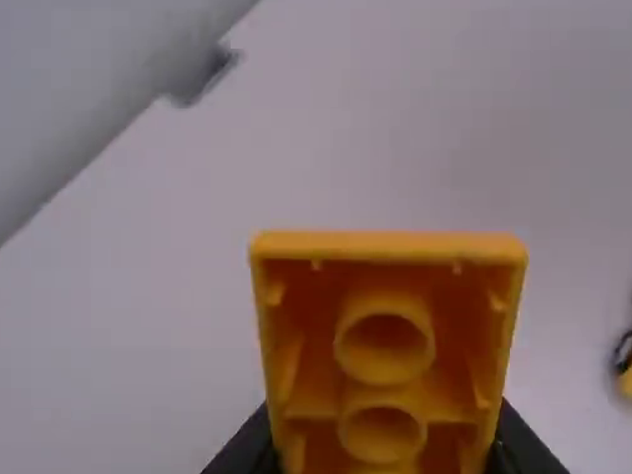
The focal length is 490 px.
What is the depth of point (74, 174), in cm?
37.4
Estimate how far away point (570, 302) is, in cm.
30.3
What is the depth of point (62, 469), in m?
0.271
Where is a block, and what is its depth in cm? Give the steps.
Position in the image: (383, 403)
Opposite edges: (266, 379), (504, 379)
Size in the image = 504 - 266 = 238 px
Real size: about 3.1 cm
Distance from the camera = focal length * real size / size in the image = 490 * 3.1 / 238 = 6.4 cm
